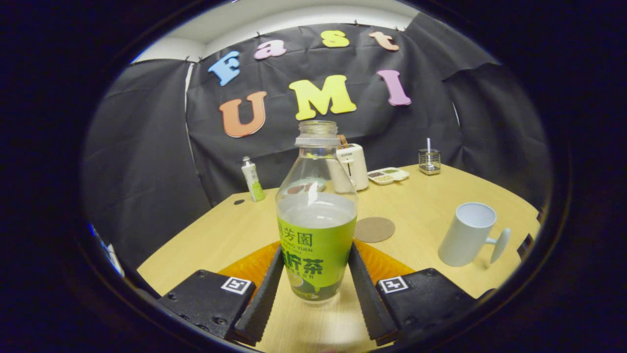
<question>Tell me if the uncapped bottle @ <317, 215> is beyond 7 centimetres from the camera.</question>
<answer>Yes.</answer>
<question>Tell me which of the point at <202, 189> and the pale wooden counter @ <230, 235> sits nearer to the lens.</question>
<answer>The pale wooden counter @ <230, 235>.</answer>
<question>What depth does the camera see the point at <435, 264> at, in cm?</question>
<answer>Roughly 15.5 centimetres.</answer>
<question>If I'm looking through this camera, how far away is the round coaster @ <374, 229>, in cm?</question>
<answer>Roughly 30.4 centimetres.</answer>
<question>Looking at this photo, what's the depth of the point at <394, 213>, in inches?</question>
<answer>Roughly 13.6 inches.</answer>
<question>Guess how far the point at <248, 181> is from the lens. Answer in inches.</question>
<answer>Roughly 23.9 inches.</answer>
